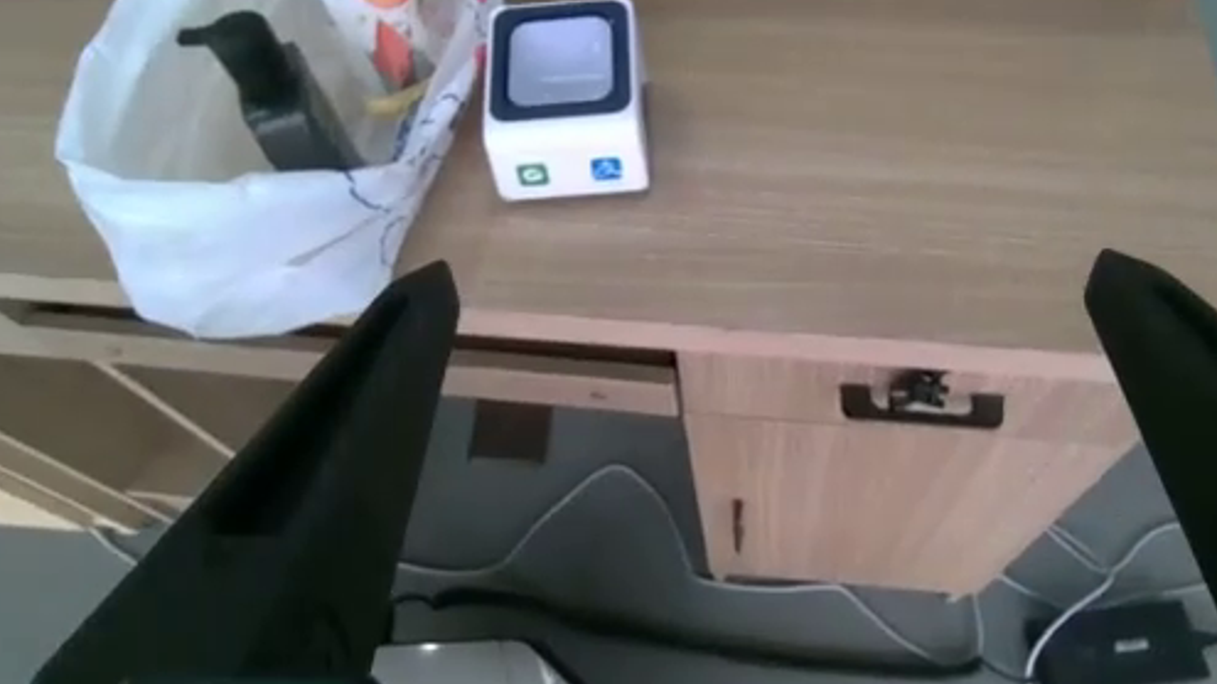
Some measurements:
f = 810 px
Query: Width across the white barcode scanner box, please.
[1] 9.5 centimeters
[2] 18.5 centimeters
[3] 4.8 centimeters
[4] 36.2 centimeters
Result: [1] 9.5 centimeters
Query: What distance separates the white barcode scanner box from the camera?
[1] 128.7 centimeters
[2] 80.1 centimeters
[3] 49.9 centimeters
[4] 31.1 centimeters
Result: [3] 49.9 centimeters
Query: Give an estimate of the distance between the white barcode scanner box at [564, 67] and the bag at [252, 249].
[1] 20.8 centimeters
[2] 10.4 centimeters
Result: [1] 20.8 centimeters
